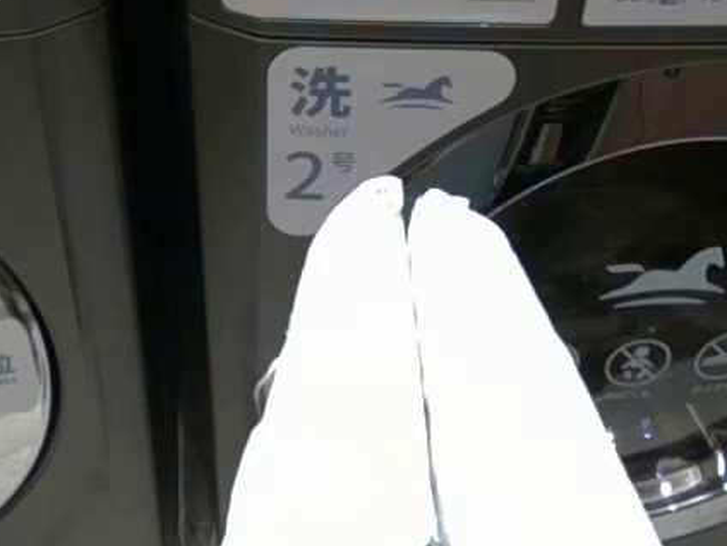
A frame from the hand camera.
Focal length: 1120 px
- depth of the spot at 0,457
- Approximately 91.3 cm.
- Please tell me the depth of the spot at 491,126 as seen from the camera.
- Approximately 71.3 cm.
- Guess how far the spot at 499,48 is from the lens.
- Approximately 67.1 cm.
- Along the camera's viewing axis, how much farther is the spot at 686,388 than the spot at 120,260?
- Approximately 13.4 cm.
